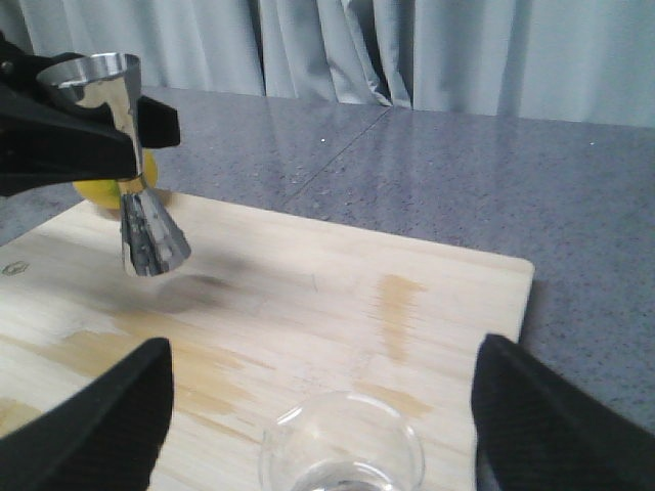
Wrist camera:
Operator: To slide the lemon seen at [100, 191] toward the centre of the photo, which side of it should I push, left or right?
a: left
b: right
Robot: a
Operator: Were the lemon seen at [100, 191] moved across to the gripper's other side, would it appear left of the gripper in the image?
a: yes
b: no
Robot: b
